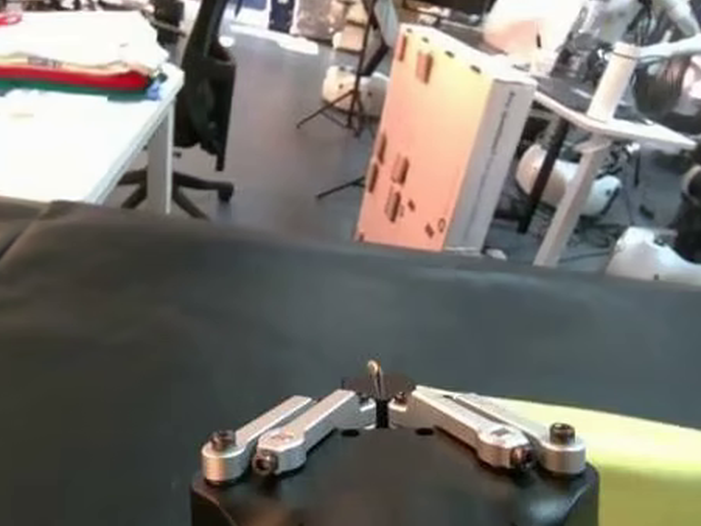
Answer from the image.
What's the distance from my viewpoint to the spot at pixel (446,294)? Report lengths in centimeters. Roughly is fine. Depth: 50 centimeters.
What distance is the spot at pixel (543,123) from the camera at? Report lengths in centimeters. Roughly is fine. Roughly 385 centimeters.
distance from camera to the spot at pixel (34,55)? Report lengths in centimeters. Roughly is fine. It's about 70 centimeters away.
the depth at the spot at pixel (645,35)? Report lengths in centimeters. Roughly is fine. Roughly 262 centimeters from the viewpoint.
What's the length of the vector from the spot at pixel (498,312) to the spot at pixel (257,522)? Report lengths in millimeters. Best guess: 393 millimeters.
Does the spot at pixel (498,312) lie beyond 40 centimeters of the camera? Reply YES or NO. YES
